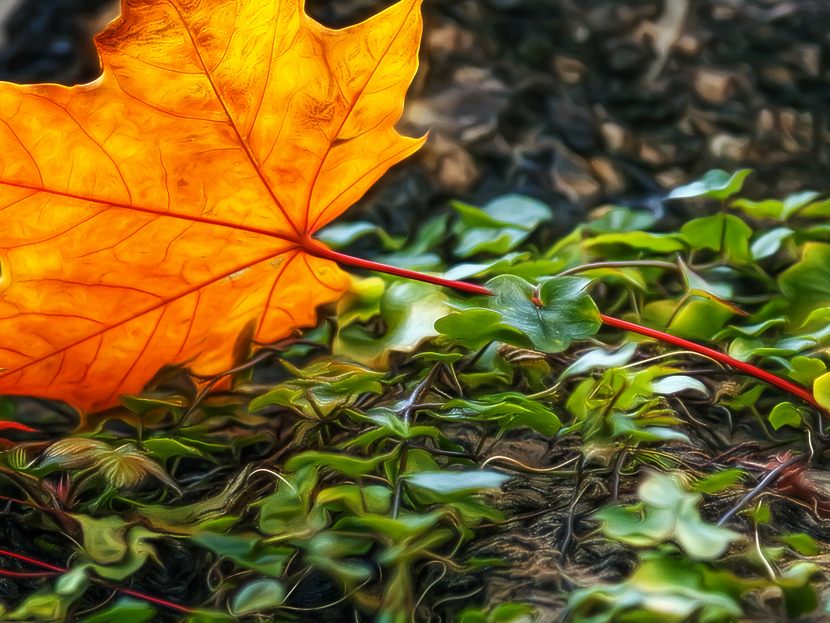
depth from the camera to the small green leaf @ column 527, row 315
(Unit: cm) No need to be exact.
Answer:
About 22 cm
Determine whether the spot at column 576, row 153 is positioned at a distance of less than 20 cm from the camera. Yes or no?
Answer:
No
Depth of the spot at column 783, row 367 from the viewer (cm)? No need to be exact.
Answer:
About 24 cm
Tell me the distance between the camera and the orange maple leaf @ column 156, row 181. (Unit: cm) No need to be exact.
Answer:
About 23 cm
